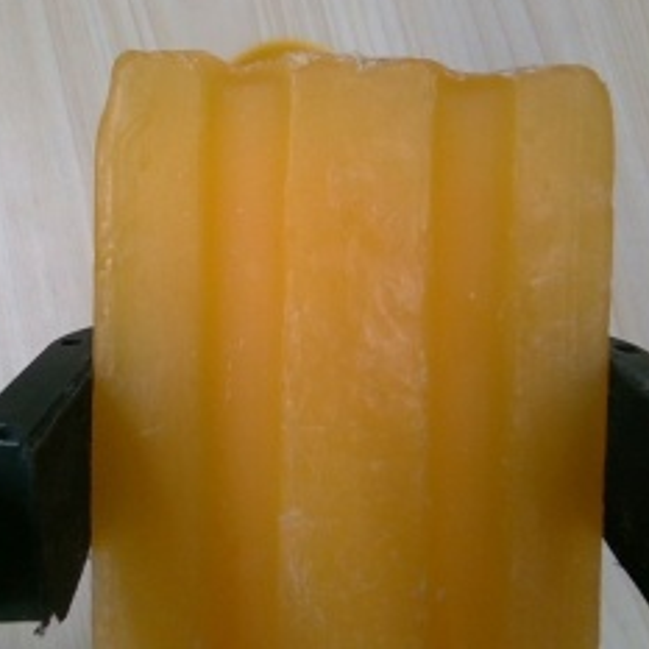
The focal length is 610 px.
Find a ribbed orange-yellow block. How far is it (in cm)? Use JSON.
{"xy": [349, 327], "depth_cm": 7.6}
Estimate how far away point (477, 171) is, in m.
0.076
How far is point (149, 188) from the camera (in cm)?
7.7
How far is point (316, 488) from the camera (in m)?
0.076
